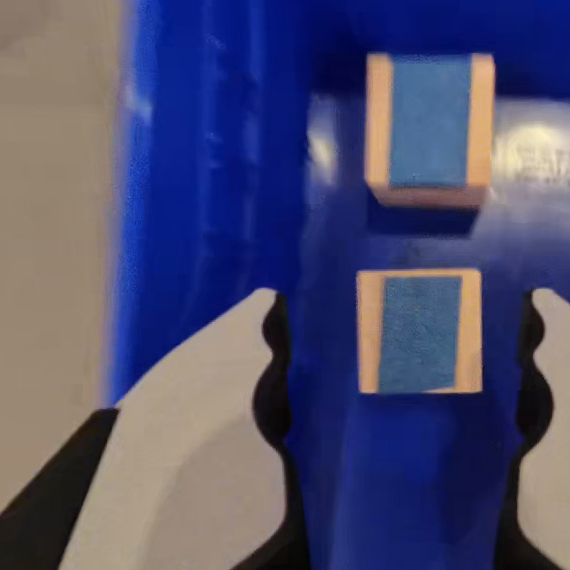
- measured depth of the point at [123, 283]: 13.7 cm.
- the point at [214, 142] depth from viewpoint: 16.4 cm.
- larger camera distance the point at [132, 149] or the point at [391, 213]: The point at [391, 213].
